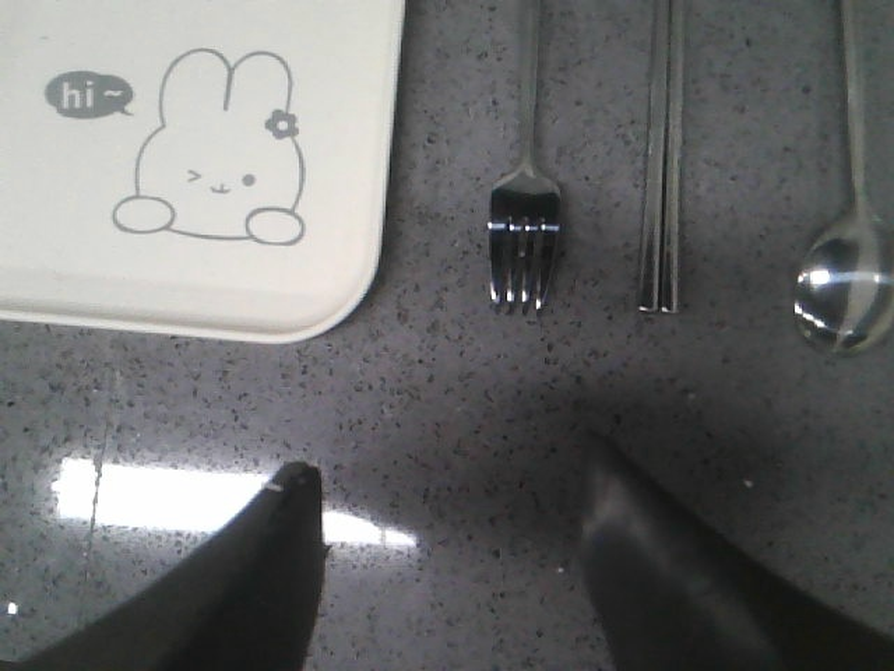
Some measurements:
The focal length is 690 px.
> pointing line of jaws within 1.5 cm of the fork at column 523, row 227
Nope
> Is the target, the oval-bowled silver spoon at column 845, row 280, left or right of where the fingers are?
Right
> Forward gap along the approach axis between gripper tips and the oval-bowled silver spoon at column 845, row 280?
0.134 m
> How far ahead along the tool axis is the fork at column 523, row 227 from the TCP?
0.137 m
